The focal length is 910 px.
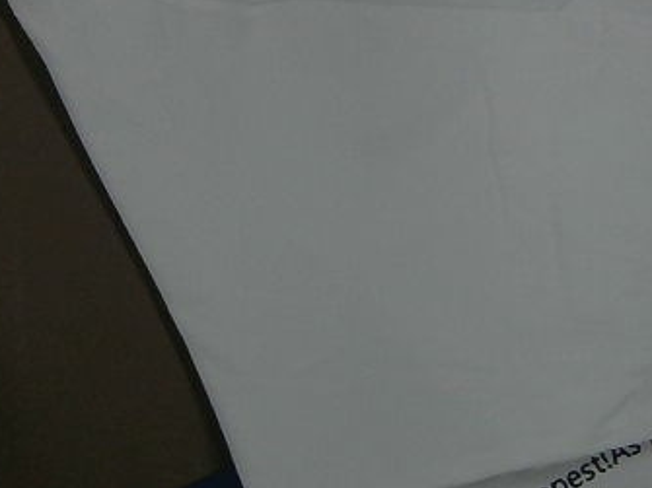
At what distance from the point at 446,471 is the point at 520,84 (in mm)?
165

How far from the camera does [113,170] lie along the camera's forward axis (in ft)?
1.216

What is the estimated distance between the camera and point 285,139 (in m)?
0.377

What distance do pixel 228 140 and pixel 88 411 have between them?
12.0 cm

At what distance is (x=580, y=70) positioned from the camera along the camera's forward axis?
38.7cm

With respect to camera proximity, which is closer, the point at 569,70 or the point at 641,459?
the point at 641,459

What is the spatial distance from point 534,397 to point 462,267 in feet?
0.195

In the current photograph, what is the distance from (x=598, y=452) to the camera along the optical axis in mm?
354

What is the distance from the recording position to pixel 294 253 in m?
0.367

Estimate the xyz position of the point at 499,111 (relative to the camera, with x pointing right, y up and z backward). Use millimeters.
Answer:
(74, 57, -384)

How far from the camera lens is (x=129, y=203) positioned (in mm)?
368

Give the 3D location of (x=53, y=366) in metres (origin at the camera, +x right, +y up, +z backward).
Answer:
(-0.105, -0.047, -0.356)

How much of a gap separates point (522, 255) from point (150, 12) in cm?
18.6

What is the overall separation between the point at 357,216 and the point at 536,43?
11.1cm

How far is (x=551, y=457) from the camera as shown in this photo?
13.88 inches

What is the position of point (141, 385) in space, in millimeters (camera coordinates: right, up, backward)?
(-71, -55, -356)

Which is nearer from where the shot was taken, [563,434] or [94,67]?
[563,434]

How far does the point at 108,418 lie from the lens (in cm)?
35.3

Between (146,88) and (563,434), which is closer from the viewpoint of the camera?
(563,434)

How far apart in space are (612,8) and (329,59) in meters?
0.127

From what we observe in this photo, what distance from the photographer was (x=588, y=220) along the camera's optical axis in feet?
1.235
